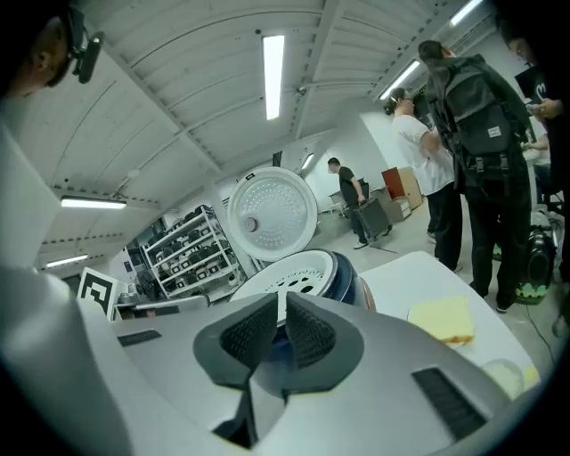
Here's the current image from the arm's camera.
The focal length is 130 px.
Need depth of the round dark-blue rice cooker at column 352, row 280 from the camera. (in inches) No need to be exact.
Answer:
Close to 6 inches.
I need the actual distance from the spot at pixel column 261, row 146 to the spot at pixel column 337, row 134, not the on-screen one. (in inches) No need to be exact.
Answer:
I'd say 80 inches.
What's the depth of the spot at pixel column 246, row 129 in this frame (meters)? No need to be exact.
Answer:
Approximately 2.20 meters.
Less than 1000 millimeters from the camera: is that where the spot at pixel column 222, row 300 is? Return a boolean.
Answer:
false
